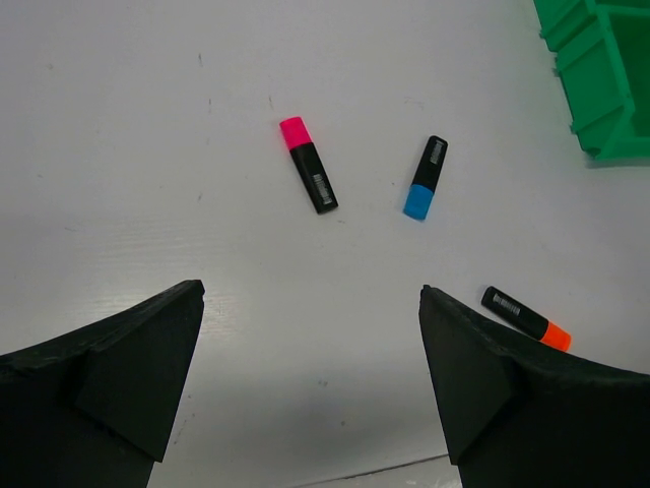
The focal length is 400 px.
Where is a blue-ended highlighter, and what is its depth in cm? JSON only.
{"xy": [428, 175], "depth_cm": 43.7}
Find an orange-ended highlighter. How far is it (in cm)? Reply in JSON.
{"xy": [504, 305], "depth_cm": 42.0}
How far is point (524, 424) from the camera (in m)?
0.070
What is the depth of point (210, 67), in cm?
42.4
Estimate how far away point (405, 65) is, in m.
0.489
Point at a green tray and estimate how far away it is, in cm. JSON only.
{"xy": [603, 65], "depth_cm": 47.7}
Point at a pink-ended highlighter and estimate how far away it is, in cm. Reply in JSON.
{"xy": [306, 158], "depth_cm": 40.5}
